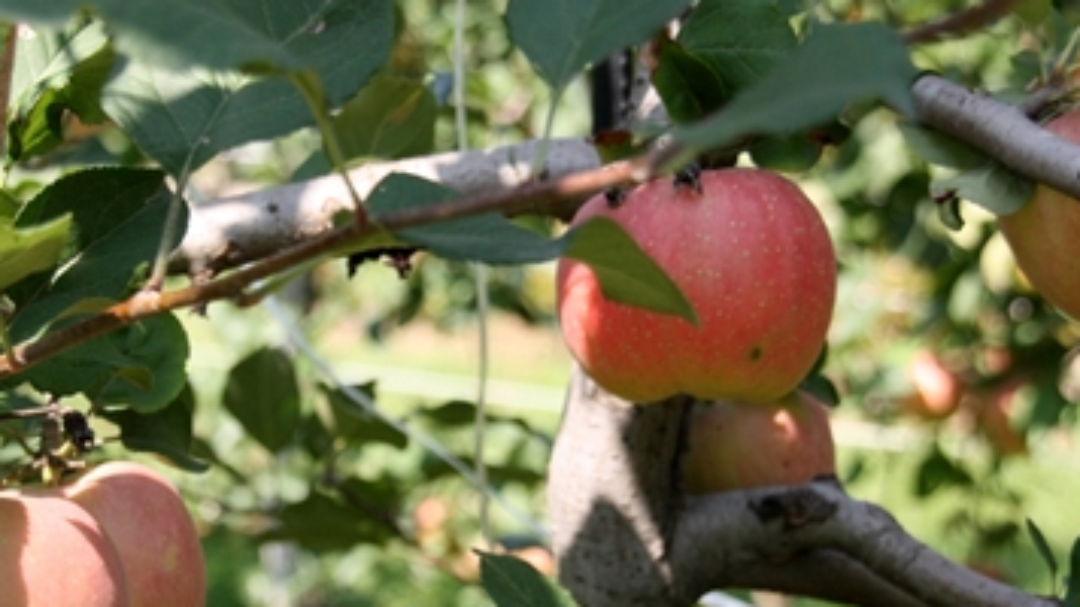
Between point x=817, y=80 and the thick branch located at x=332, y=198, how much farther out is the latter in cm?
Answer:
28.6 centimetres
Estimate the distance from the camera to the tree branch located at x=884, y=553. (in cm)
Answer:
89.5 centimetres
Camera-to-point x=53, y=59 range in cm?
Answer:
73.5 centimetres
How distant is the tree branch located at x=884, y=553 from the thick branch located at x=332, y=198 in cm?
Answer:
23.8 centimetres
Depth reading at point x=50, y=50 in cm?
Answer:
73.7 centimetres
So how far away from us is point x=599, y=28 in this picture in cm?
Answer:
58.6 centimetres
